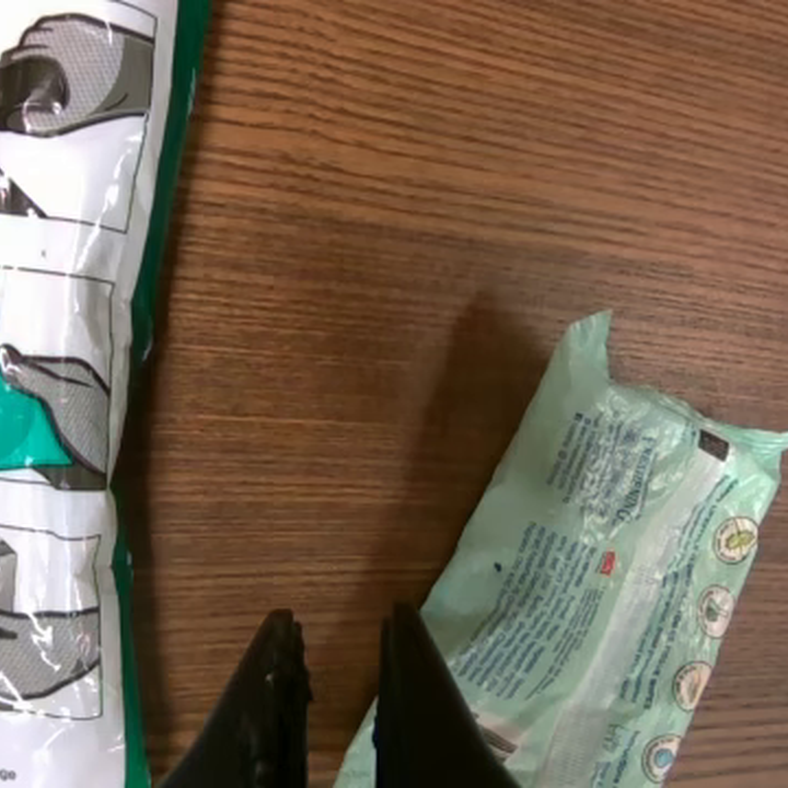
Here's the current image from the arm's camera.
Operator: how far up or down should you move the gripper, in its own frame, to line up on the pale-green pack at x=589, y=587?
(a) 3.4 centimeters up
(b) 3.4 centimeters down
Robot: (b)
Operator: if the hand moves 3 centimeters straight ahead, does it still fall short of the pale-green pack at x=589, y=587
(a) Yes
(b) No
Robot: (a)
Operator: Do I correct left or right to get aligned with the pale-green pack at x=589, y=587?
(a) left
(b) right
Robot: (b)
